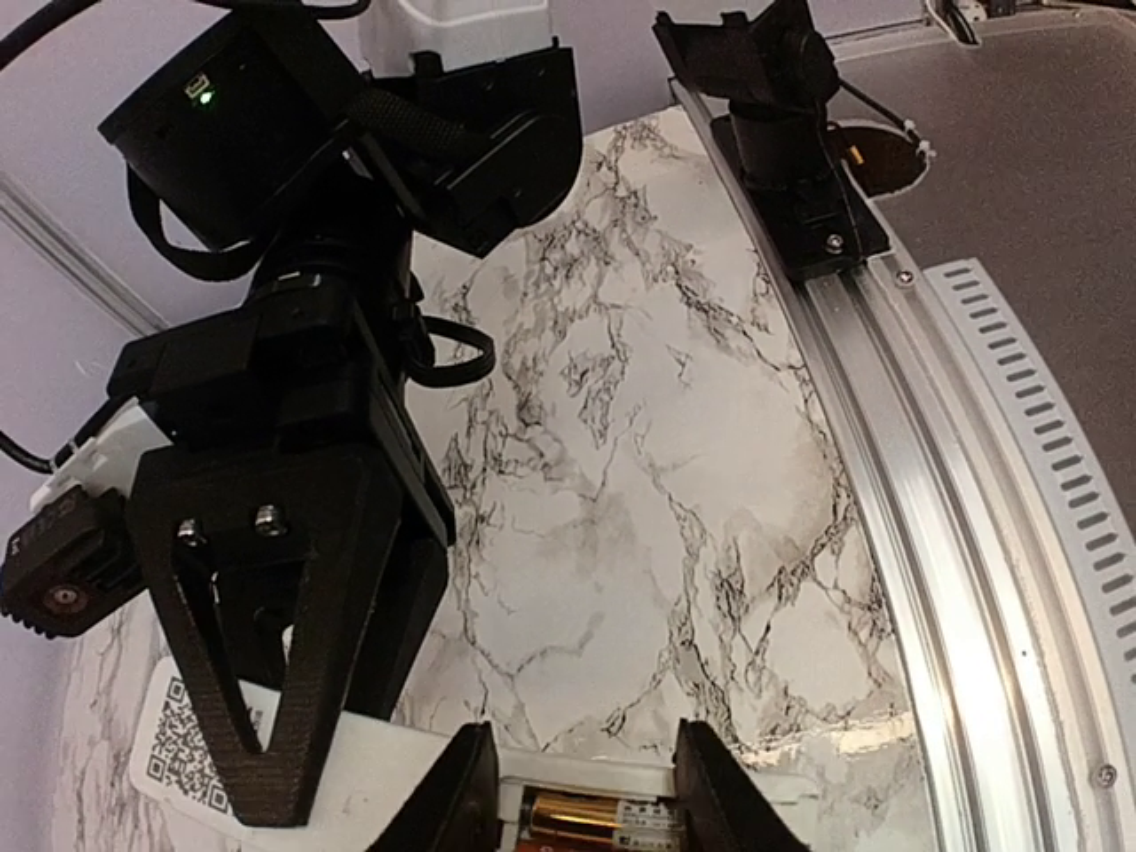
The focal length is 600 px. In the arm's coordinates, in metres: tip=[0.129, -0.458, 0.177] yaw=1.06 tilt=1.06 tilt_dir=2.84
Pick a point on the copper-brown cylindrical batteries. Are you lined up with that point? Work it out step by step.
Copper-brown cylindrical batteries: pixel (604, 820)
Where the gripper would land, going straight down: (603, 753)
Gap right in the picture ≈ -0.001 m
Gap up in the picture ≈ -0.013 m
Picture right, in the arm's axes = (cos(yaw), sin(yaw)) = (cos(1.06), sin(1.06)) = (0.489, 0.872)
Picture up, in the arm's axes = (-sin(yaw), cos(yaw)) = (-0.872, 0.489)
Move = gap right * picture right + gap up * picture up = -0.001 * (0.489, 0.872) + (-0.013) * (-0.872, 0.489) = (0.011, -0.007) m
Goal = tip + move = (0.129, -0.458) + (0.011, -0.007) = (0.140, -0.465) m
Length of the move = sqrt(0.011^2 + (-0.007)^2) = 0.013 m
Lined up (within 0.02 m)? 0.013 < 0.02, so yes
